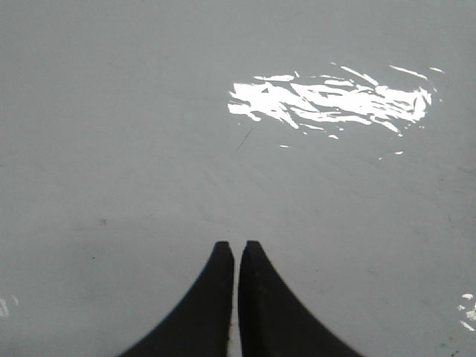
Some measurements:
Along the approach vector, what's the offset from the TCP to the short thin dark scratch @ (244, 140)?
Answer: 4.3 in.
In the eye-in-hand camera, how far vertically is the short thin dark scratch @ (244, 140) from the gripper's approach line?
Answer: Up 0.4 in.
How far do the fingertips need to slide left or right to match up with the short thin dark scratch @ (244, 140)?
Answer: Right 0.2 in.
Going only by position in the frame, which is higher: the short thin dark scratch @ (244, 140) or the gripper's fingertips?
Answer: The short thin dark scratch @ (244, 140).
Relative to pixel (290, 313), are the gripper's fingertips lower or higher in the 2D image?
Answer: Higher.
